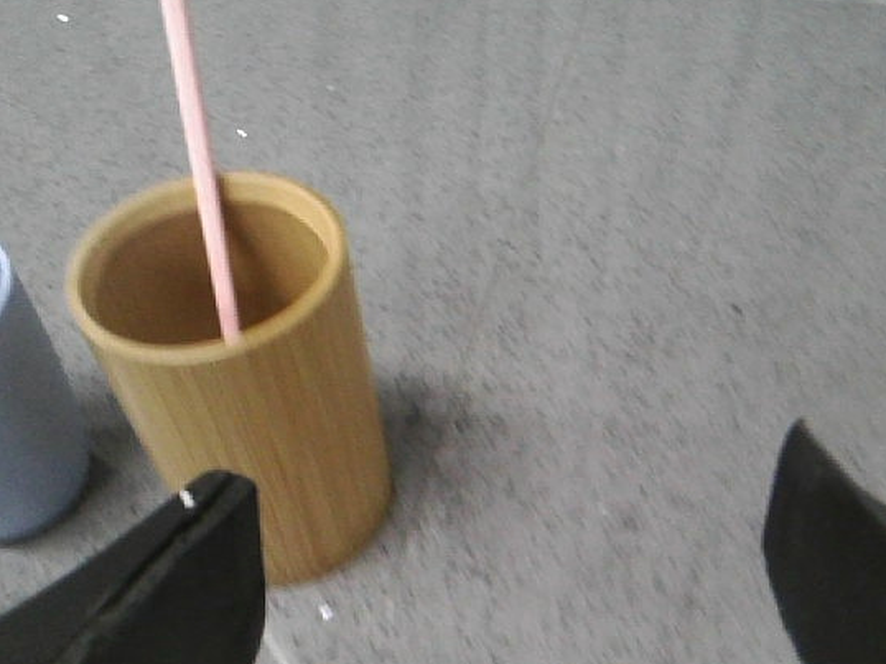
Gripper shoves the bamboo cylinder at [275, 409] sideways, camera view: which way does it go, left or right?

left

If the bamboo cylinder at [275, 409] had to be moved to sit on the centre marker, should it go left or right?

right

